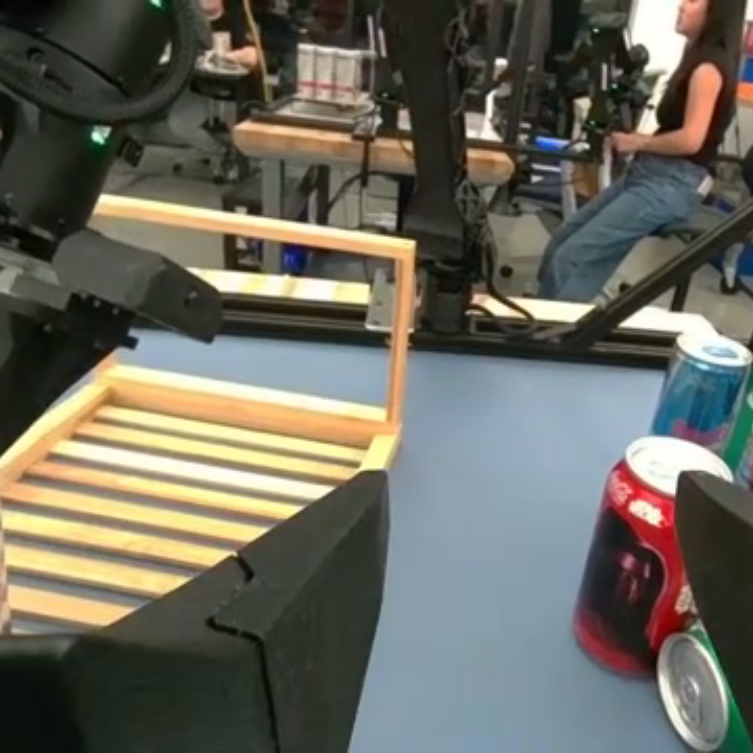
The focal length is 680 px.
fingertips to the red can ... 0.268 metres.
